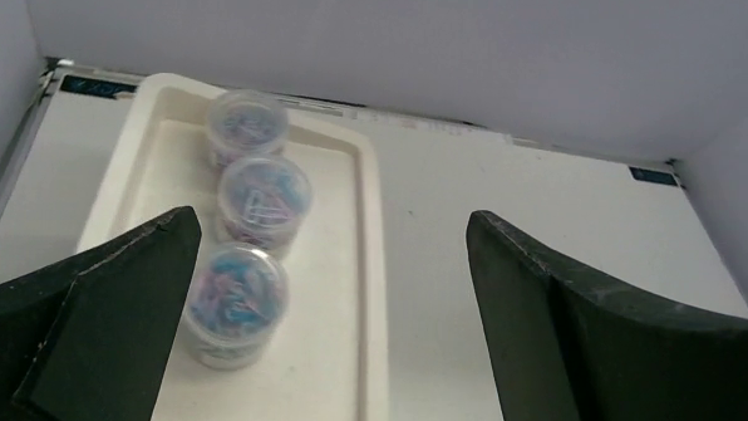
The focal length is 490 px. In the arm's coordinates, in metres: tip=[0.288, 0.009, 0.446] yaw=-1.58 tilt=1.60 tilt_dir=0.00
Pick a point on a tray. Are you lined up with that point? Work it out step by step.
Tray: pixel (325, 360)
Spot straight below the gripper: (240, 396)
Gap right in the image ≈ 0.050 m
Gap up in the image ≈ 0.026 m
Image right, in the arm's axes = (cos(yaw), sin(yaw)) = (cos(-1.58), sin(-1.58)) = (-0.009, -1.000)
Image up, in the arm's axes = (-sin(yaw), cos(yaw)) = (1.000, -0.009)
Move = gap right × image right + gap up × image up = 0.050 × (-0.009, -1.000) + 0.026 × (1.000, -0.009) = (0.026, -0.050) m
New position = tip + move = (0.288, 0.009) + (0.026, -0.050) = (0.314, -0.041) m
Length of the move = √(0.026² + (-0.050)²) = 0.056 m
Lined up (within 0.02 m)? 0.056 ≥ 0.02, so no
